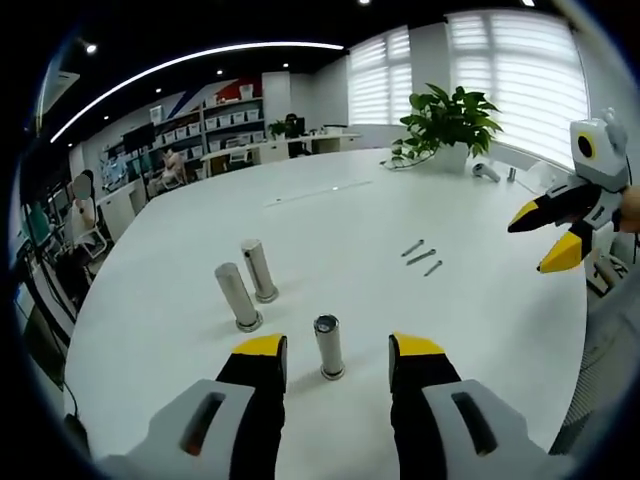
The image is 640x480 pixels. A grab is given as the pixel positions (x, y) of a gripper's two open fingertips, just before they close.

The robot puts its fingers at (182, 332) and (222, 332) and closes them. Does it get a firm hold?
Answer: No

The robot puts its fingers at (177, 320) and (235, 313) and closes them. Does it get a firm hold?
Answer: No

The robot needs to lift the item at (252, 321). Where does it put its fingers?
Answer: [[216, 307], [258, 288]]

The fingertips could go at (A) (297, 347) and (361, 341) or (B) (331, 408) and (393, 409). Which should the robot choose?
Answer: A

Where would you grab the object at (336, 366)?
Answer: [[294, 377], [360, 325]]

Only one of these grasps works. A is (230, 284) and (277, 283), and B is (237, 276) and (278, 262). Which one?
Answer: B

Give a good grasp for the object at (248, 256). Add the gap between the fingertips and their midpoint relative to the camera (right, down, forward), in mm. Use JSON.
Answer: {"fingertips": [[236, 271], [280, 269]], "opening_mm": 46, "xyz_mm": [-74, 26, 192]}

